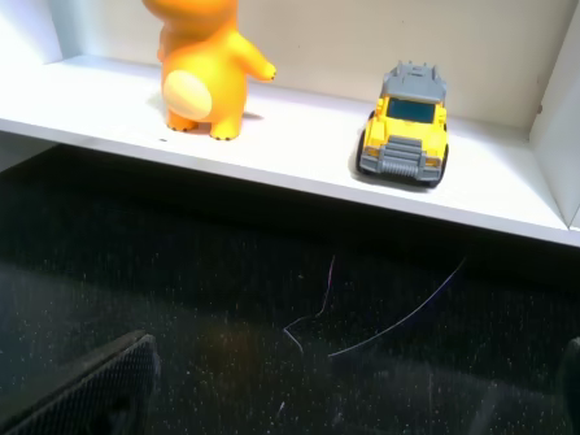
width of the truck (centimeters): 5
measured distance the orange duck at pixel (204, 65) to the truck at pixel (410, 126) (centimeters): 16
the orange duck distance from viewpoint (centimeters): 30
